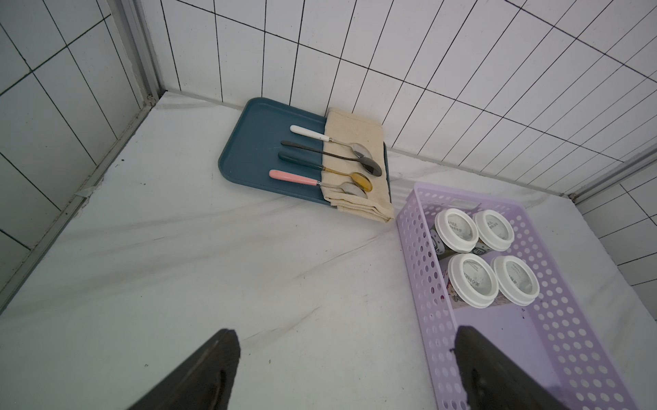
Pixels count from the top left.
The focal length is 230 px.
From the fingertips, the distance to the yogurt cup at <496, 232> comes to 40.8 centimeters.
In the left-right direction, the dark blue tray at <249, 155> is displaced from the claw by 15.7 centimeters to the left.
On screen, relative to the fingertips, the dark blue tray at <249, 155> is higher.
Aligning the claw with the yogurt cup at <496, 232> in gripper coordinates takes 27.3 centimeters to the right and 13.1 centimeters down.
